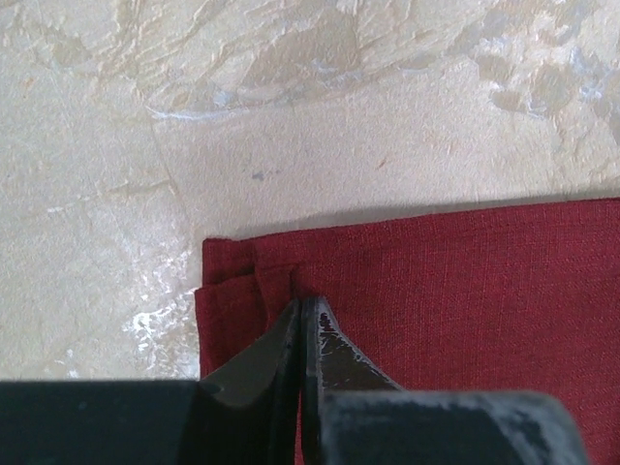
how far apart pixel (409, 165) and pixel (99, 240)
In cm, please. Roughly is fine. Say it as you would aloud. Eleven centimetres.
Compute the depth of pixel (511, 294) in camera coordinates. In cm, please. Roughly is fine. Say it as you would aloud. Sixteen centimetres.
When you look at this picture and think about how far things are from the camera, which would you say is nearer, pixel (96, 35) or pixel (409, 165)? Pixel (96, 35).
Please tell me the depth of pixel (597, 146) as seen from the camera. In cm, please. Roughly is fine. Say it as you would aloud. Sixteen centimetres.
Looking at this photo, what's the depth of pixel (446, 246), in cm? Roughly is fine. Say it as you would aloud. Fifteen centimetres.
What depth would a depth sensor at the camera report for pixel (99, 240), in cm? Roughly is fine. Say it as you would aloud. Fourteen centimetres.
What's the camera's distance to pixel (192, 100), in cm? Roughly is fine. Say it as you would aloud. Thirteen centimetres.
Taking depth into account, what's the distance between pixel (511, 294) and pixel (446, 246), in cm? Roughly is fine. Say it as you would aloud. Four centimetres.
